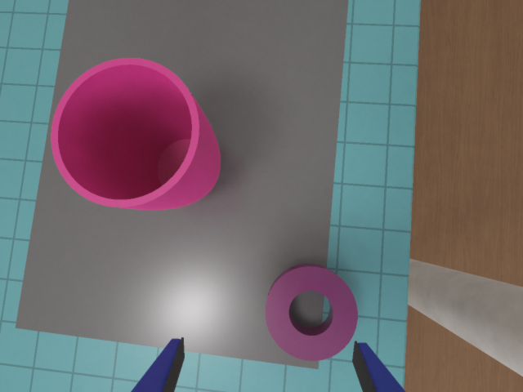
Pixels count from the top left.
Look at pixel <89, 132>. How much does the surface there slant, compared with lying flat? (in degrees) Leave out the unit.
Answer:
89
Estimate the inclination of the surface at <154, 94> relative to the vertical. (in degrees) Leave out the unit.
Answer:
2
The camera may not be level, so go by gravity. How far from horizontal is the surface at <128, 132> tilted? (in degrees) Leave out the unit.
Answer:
84
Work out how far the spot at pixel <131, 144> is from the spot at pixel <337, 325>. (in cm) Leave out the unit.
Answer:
20
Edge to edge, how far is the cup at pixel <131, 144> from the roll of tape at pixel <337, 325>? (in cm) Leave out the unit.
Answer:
8
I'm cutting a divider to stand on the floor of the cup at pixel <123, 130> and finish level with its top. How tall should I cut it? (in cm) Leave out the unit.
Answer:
10
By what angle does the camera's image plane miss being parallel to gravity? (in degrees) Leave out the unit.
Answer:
83
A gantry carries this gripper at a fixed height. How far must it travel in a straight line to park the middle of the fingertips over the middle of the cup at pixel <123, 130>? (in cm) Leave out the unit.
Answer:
12
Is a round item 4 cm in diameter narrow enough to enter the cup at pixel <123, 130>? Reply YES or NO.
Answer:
YES
